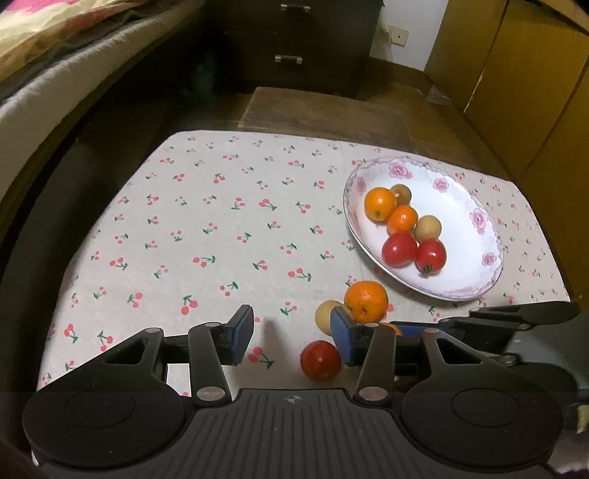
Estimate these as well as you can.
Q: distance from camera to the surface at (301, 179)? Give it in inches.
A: Somewhere near 12.1in.
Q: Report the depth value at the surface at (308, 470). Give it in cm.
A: The surface at (308, 470) sits about 3.7cm away.
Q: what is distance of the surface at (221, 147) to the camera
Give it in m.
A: Maybe 0.331m.
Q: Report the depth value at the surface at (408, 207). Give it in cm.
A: I'd say 24.6cm.
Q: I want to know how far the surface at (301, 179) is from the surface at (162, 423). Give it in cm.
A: ~29.0cm
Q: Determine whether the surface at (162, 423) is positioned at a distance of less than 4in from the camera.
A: Yes
